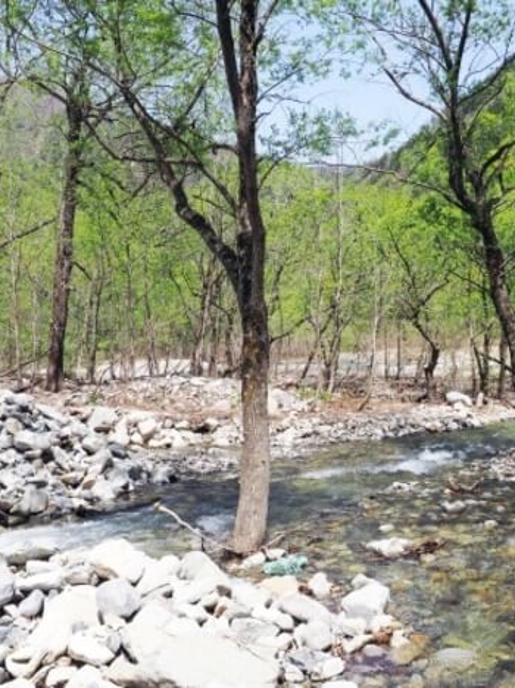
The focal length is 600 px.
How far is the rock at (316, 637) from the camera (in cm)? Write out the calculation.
Endpoints: (293, 635), (334, 635)
Physical span ≈ 33.1 cm
Span in the image = 334 - 293 = 41 px
Distance from the camera = focal length * physical span / span in the image = 600 * 33.1 / 41 = 484.4 cm
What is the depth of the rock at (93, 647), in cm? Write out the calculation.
Endpoints: (67, 644), (115, 656)
Physical span ≈ 35.4 cm
Span in the image = sqrt((115 - 67)^2 + (656 - 644)^2) = 49 px
Distance from the camera = focal length * physical span / span in the image = 600 * 35.4 / 49 = 433.5 cm
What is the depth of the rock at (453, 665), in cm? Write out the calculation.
Endpoints: (427, 664), (475, 664)
Physical span ≈ 37.0 cm
Span in the image = 475 - 427 = 48 px
Distance from the camera = focal length * physical span / span in the image = 600 * 37.0 / 48 = 462.5 cm
